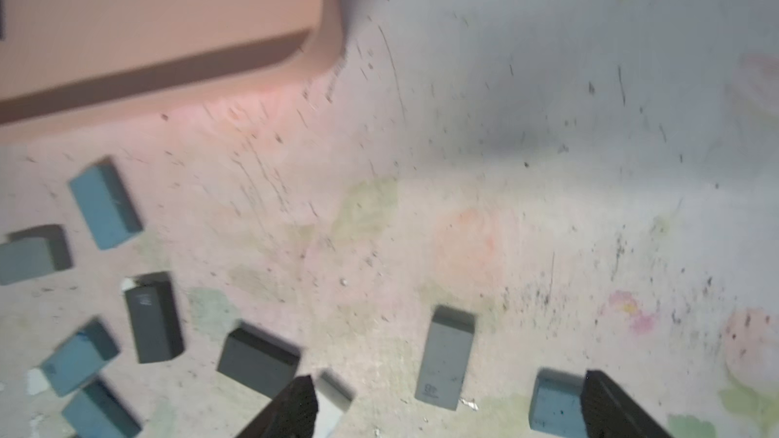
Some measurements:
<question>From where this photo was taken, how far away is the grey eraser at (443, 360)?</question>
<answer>Roughly 0.185 m.</answer>
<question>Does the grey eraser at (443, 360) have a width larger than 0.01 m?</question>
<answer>Yep.</answer>
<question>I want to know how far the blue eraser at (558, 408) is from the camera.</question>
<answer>Roughly 0.181 m.</answer>
